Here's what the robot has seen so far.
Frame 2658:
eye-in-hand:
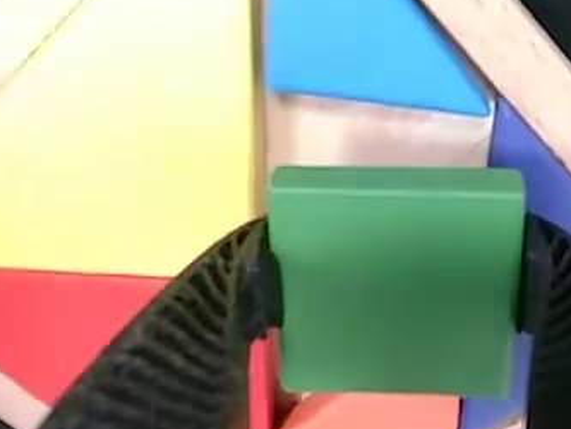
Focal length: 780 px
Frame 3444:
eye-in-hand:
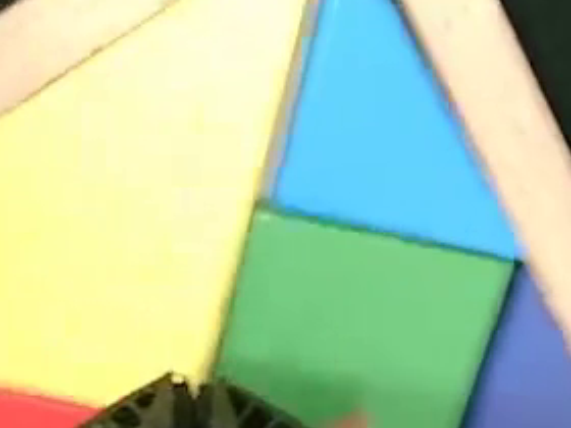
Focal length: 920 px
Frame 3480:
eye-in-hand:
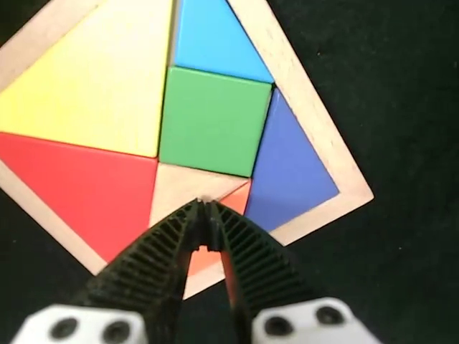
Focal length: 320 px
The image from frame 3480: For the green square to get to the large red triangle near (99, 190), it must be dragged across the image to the left.
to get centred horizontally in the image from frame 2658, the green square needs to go left.
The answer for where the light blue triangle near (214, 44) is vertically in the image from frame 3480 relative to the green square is up.
